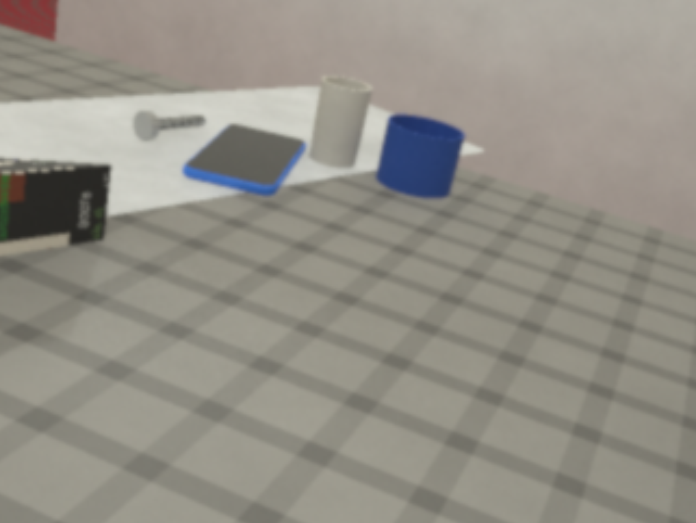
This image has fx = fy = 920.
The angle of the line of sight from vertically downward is 68°.
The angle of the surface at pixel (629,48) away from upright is 0°.
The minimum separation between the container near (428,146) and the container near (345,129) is 2 cm.
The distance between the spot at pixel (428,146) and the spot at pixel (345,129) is 8 cm.
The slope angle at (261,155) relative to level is 0°.
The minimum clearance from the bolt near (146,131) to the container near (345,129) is 9 cm.
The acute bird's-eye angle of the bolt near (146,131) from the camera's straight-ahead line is 34°.
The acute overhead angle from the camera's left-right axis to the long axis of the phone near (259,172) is 82°.
